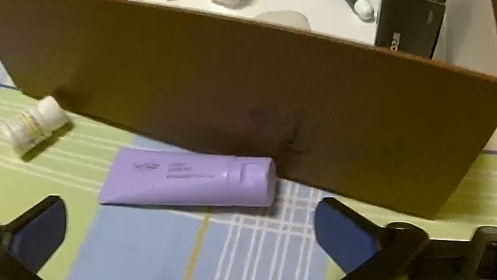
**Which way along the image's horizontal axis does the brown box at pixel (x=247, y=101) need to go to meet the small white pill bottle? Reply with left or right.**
Left.

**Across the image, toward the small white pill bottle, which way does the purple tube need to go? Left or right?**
Left.

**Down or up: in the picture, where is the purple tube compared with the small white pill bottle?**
Down.

